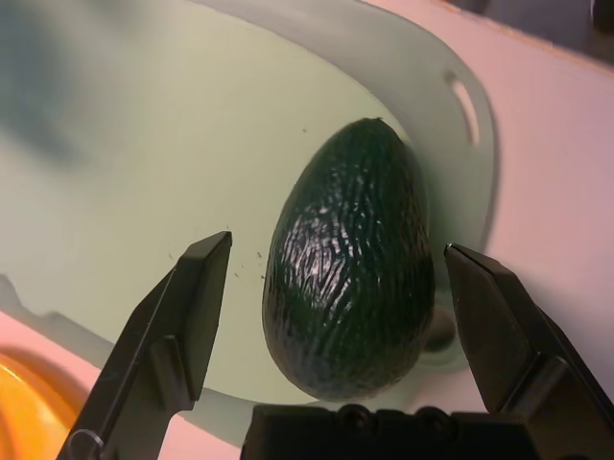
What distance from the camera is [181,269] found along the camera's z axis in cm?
9.8

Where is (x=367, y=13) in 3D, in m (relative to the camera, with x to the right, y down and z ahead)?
(0.023, -0.083, 0.142)

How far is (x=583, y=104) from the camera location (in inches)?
4.90

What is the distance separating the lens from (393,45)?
0.462ft

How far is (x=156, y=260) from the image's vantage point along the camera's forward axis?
0.641 feet

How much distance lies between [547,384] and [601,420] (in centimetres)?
1.2

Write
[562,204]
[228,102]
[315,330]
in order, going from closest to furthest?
[315,330]
[562,204]
[228,102]

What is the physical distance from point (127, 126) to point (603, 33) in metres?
0.198

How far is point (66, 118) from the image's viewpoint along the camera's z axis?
7.96 inches

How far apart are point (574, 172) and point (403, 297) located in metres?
0.084

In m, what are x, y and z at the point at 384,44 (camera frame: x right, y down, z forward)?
(0.029, -0.071, 0.142)

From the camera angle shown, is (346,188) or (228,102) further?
(228,102)

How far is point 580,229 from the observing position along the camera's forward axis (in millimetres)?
131

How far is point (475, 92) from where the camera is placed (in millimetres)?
134

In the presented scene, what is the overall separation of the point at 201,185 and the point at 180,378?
11.1 centimetres

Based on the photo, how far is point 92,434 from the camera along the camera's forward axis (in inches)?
2.41

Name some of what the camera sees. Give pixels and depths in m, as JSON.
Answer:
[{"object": "fruit", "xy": [350, 259], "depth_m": 0.095}]

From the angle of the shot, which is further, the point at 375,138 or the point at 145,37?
the point at 145,37
